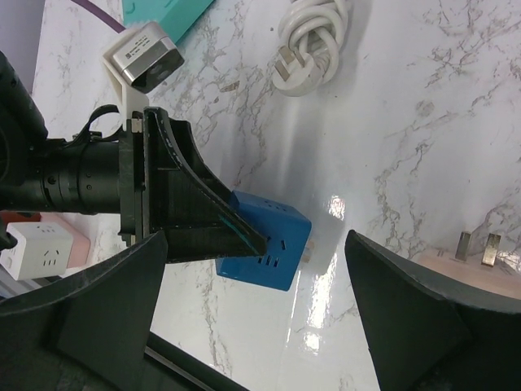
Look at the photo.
Of the teal plug and the white power cube seen at [41, 254], which would the gripper's fingertips have to travel farther to reach?
the white power cube

In terms of distance from the camera, is the blue block seen at [279, 221] closer or farther than the white power cube seen at [41, 254]?
closer

In the photo, is the teal plug right or left of the blue block seen at [279, 221]?
left

Up or down in the image: which way must the teal plug move to reach the blue block seen at [279, 221]?
down

